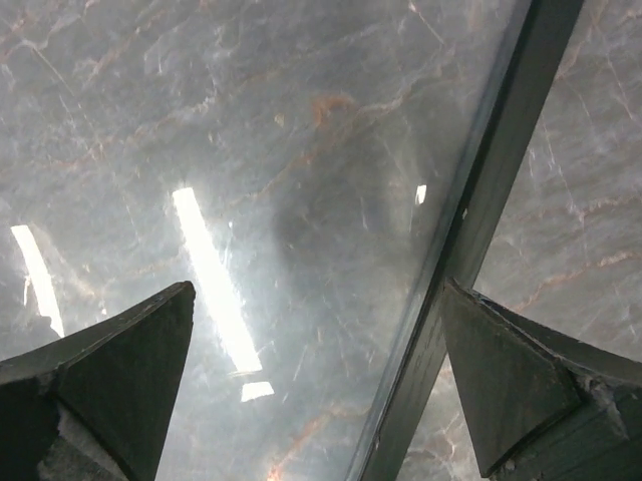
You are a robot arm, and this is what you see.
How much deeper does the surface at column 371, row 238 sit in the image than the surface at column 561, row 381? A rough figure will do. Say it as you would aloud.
thirteen centimetres

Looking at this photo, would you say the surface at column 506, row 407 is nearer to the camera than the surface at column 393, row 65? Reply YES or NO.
YES

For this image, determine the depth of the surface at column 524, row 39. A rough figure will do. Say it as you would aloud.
eighteen centimetres

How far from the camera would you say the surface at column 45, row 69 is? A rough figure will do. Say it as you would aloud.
twenty centimetres

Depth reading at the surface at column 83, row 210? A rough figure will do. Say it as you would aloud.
twenty-one centimetres

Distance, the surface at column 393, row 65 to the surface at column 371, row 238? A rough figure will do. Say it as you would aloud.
eight centimetres

